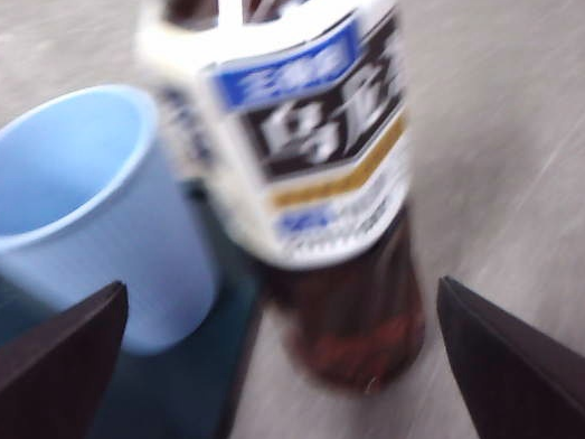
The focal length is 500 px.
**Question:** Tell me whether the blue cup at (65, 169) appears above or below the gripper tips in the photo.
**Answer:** above

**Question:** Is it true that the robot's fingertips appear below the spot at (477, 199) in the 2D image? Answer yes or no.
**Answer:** yes

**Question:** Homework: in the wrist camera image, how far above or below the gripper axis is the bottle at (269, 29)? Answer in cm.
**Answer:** up 6.2 cm

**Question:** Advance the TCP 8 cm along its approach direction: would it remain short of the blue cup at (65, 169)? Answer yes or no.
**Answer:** yes

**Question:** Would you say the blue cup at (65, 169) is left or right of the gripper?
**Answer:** left

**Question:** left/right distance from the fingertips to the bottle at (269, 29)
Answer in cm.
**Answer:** left 0.4 cm

